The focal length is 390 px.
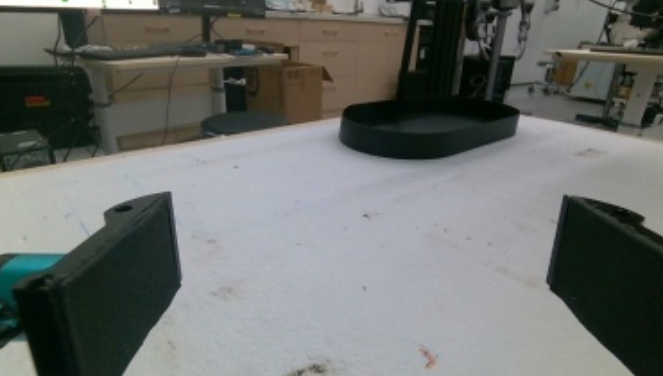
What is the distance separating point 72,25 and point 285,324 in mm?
1740

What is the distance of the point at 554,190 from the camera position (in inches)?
14.31

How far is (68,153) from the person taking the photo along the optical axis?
1.909 m

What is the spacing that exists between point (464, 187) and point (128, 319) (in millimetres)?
334

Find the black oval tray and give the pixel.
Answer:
[432, 128]

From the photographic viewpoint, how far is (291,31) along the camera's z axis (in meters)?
2.543

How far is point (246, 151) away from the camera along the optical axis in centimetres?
43.0

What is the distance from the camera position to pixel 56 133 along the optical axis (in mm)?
1875

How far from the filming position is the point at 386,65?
3251 mm

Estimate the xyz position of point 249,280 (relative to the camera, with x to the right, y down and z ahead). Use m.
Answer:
(-0.046, 0.052, 0.219)

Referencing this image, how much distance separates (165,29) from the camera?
2202 mm

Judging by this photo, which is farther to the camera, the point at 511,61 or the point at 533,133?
the point at 511,61

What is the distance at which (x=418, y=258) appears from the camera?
0.247m

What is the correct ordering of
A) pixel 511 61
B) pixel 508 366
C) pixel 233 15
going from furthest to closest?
pixel 511 61
pixel 233 15
pixel 508 366

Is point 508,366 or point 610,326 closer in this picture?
point 610,326

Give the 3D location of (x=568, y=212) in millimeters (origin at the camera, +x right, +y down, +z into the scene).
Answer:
(55, 6, 90)

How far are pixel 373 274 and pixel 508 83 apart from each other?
14.136 feet

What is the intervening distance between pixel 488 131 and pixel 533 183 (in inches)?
5.00
